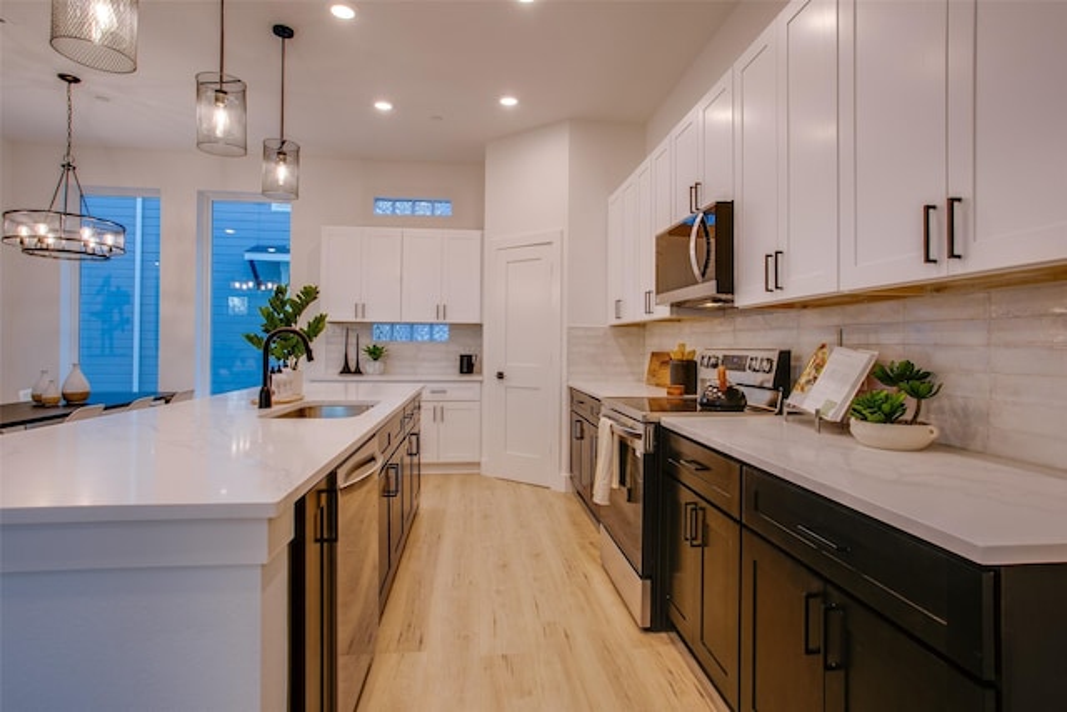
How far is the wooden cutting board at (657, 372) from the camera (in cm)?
389.8
